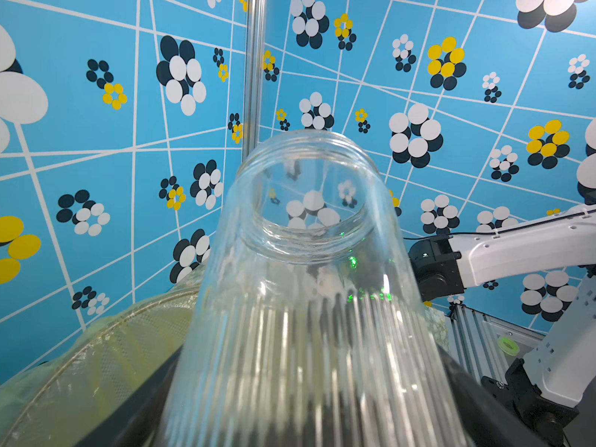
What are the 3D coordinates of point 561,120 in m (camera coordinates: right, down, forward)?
(0.567, -0.207, 0.507)

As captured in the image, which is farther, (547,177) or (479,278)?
(547,177)

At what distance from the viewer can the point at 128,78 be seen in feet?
1.35

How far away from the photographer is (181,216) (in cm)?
62.7

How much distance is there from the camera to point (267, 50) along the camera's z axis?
0.66 m

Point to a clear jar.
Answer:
(307, 270)

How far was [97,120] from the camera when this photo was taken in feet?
1.28

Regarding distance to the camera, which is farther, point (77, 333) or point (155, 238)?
point (155, 238)

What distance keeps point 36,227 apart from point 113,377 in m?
0.26

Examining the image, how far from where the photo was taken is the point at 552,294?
63.2cm

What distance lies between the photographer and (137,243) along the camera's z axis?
1.742 feet

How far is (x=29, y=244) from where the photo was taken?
363 mm

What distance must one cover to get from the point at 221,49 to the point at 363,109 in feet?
1.23

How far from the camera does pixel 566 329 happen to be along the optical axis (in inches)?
14.30

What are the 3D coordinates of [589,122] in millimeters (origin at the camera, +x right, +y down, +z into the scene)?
(610, -197, 492)

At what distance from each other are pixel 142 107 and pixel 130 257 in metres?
0.28

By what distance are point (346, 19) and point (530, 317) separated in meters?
0.88
